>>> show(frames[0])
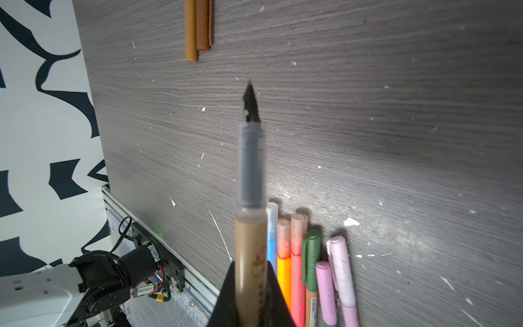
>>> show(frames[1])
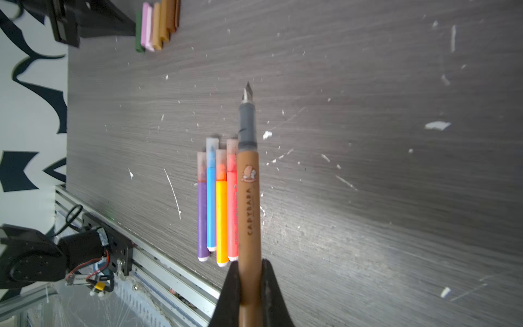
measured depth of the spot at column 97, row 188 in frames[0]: 57.2 centimetres
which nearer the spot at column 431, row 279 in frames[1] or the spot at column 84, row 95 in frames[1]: The spot at column 431, row 279 in frames[1]
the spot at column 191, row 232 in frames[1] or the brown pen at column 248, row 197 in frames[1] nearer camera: The brown pen at column 248, row 197 in frames[1]
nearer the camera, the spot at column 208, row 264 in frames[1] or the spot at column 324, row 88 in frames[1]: The spot at column 324, row 88 in frames[1]
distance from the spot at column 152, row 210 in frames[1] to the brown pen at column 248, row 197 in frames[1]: 29.9 centimetres
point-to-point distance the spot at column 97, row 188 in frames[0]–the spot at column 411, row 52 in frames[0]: 75.5 centimetres
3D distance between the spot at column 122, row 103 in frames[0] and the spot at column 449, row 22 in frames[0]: 45.6 centimetres
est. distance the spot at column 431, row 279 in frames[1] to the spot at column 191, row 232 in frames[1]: 26.2 centimetres
